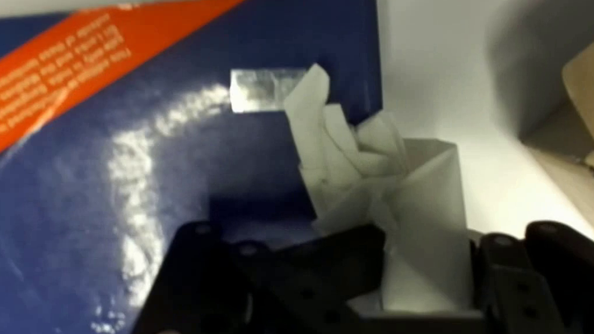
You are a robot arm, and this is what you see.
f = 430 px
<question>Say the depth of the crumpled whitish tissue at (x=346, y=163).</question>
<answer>5.6 inches</answer>
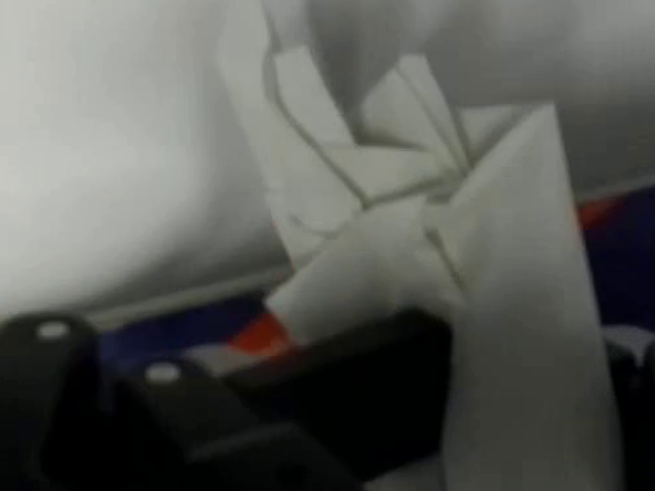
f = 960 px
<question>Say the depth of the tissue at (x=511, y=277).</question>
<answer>5.4 inches</answer>
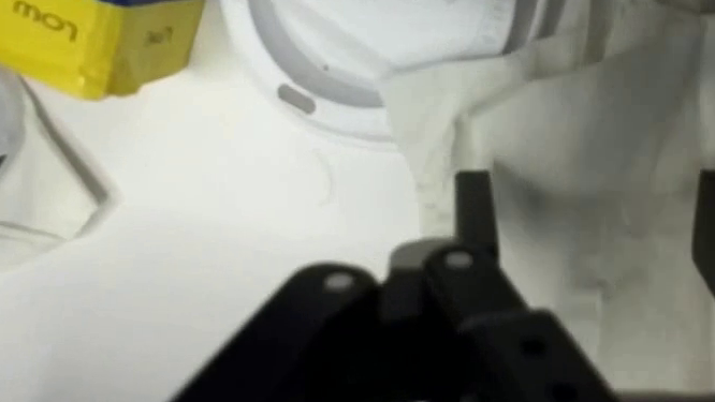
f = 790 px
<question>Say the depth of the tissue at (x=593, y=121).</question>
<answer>6.8 inches</answer>
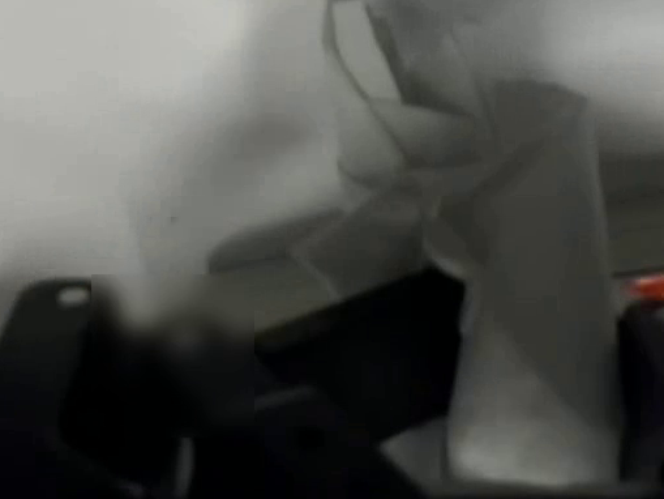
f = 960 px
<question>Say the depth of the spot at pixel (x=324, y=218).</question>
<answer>8.9 inches</answer>
